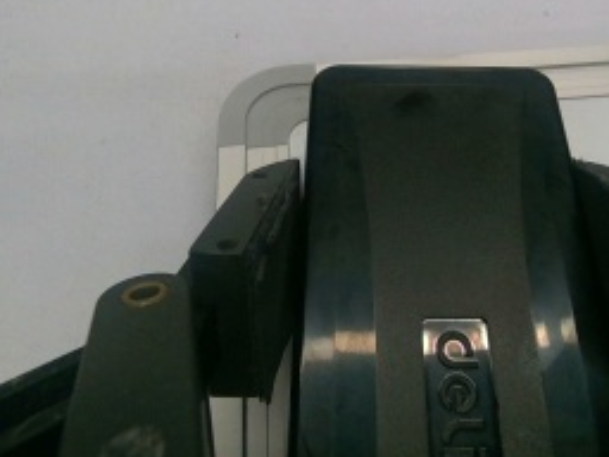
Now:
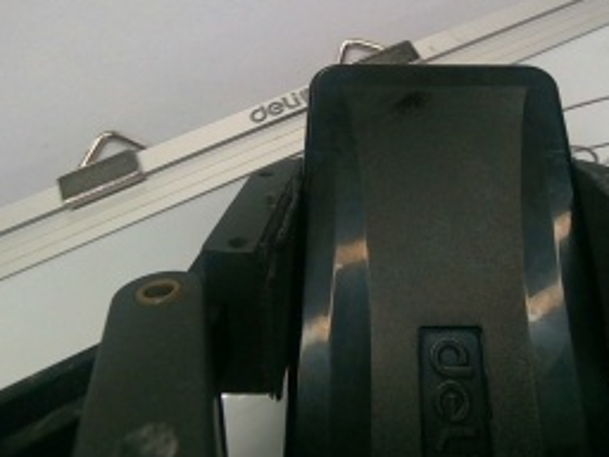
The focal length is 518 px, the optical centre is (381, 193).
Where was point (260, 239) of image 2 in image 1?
on the gripper
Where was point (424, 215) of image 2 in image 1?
moved
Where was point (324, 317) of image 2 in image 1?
moved
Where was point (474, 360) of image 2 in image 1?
moved
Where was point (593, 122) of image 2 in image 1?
out of view
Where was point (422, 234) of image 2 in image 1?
moved
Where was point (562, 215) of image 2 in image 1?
moved
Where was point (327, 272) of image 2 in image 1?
moved
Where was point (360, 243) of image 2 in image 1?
moved
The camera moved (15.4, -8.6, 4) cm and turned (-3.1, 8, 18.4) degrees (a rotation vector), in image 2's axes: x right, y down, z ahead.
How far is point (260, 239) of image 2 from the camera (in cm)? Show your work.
Same point in image 1: it moves with the camera, so can't triangulate
Depth by eye ≈ 7.0 cm
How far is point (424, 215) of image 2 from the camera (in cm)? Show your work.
Same point in image 1: it moved, so can't triangulate
Depth by eye ≈ 8.3 cm
